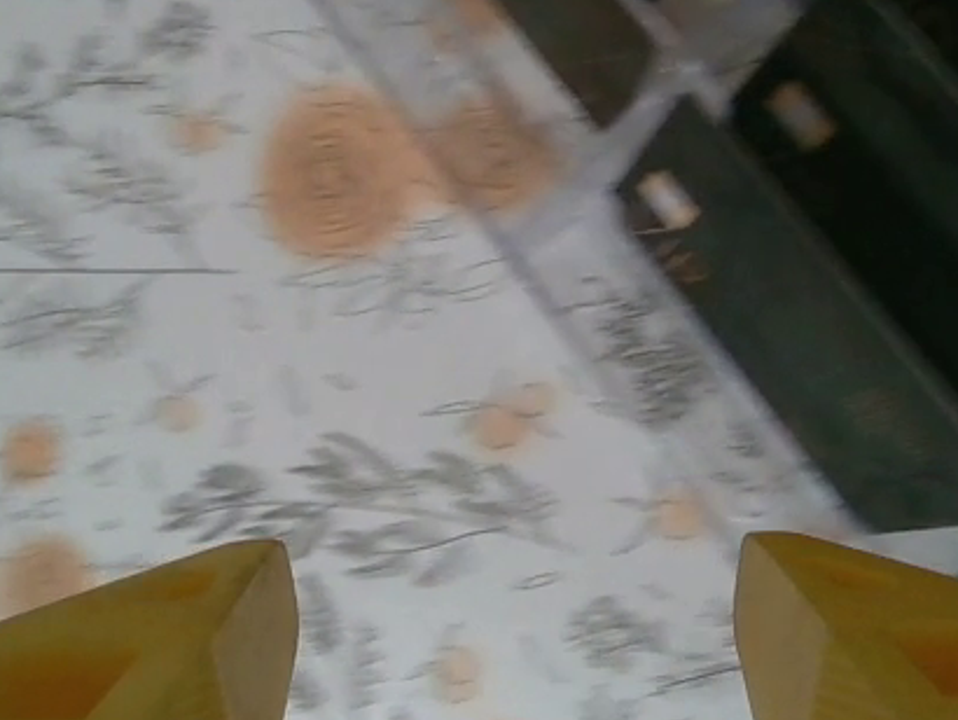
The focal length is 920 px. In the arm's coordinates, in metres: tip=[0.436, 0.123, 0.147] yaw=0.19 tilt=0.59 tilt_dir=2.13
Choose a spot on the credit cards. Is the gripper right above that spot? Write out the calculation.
Credit cards: at (849, 302)
Spot straight below the gripper: (639, 433)
Gap right in the picture ≈ 0.041 m
Gap up in the picture ≈ 0.028 m
Picture right, in the arm's axes = (cos(yaw), sin(yaw)) = (cos(0.19), sin(0.19)) = (0.982, 0.189)
Picture up, in the arm's axes = (-sin(yaw), cos(yaw)) = (-0.189, 0.982)
Move = gap right × picture right + gap up × picture up = 0.041 × (0.982, 0.189) + 0.028 × (-0.189, 0.982) = (0.035, 0.035) m
Target = tip + move = (0.436, 0.123) + (0.035, 0.035) = (0.471, 0.158) m
Length of the move = √(0.035² + 0.035²) = 0.049 m
Lined up (within 0.02 m)? 0.049 ≥ 0.02, so no
